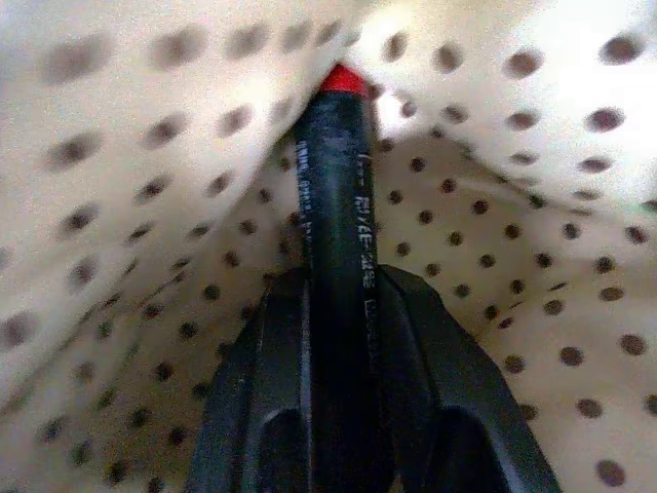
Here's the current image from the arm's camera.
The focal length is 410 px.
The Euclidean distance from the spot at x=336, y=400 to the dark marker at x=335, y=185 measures 47 mm.
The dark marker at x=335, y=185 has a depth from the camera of 86 mm.
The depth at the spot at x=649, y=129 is 66 mm.
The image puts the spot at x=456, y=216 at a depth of 105 mm.
